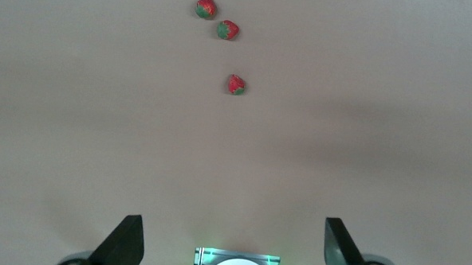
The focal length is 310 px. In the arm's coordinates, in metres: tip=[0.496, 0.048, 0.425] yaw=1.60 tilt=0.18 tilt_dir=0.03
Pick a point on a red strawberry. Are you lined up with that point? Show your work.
Red strawberry: pixel (236, 83)
Going straight down, the gripper lands at: (248, 75)
Offset right in the image ≈ -0.022 m
Offset up in the image ≈ -0.010 m
Image right, in the arm's axes = (cos(yaw), sin(yaw)) = (cos(1.60), sin(1.60)) = (-0.029, 1.000)
Image up, in the arm's axes = (-sin(yaw), cos(yaw)) = (-1.000, -0.029)
Move = offset right × image right + offset up × image up = -0.022 × (-0.029, 1.000) + (-0.010) × (-1.000, -0.029) = (0.011, -0.022) m
New position = tip + move = (0.496, 0.048) + (0.011, -0.022) = (0.507, 0.026) m
Distance to move = √(0.011² + (-0.022)²) = 0.025 m
Lined up (within 0.02 m)? 0.025 ≥ 0.02, so no
